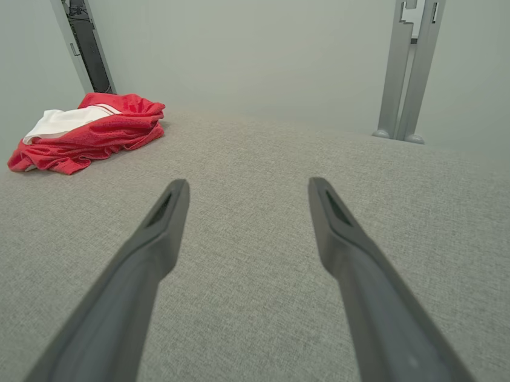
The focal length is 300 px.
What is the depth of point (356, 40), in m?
0.62
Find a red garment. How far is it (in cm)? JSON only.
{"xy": [115, 133], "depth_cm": 40.2}
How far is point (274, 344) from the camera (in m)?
0.18
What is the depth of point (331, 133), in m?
0.43
